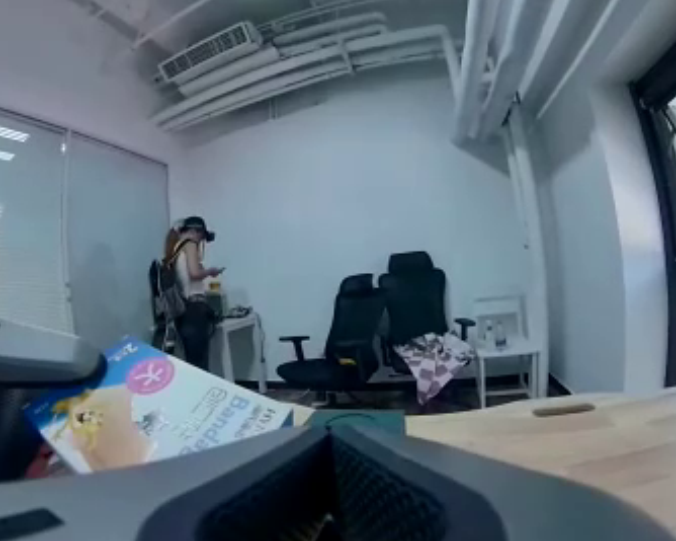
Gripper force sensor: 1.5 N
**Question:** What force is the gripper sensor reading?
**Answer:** The gripper force sensor reads 1.5 N.

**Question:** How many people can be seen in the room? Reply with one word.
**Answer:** One

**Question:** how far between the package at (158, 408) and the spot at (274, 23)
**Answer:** About 300 cm

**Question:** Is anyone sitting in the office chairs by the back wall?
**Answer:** No, the office chairs are empty of people.

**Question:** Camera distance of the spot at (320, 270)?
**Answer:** About 262 cm

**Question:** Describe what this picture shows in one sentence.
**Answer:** A gripper is over a light wooden table with a blue and white printed package on it, in a white room where a person in a cap stands near two black office chairs.

